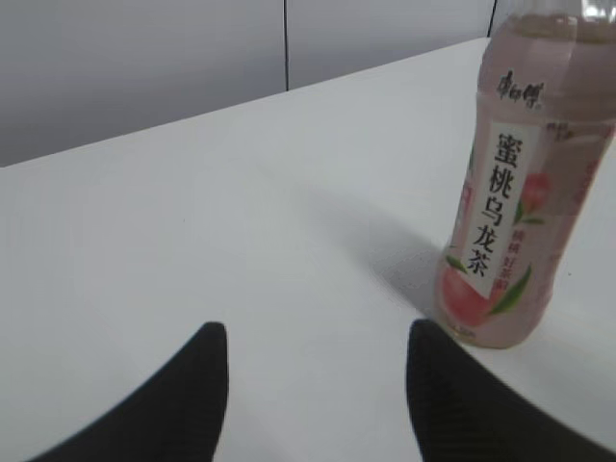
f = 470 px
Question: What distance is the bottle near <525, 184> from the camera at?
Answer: Roughly 22.0 cm

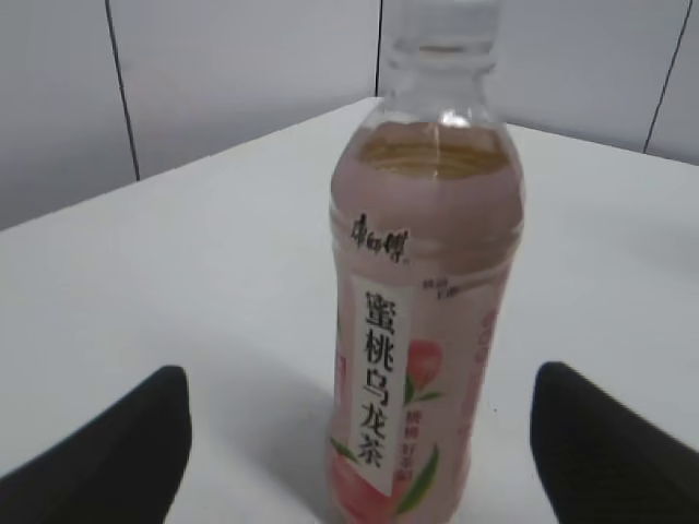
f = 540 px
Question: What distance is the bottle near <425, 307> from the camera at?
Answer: Roughly 16.8 cm

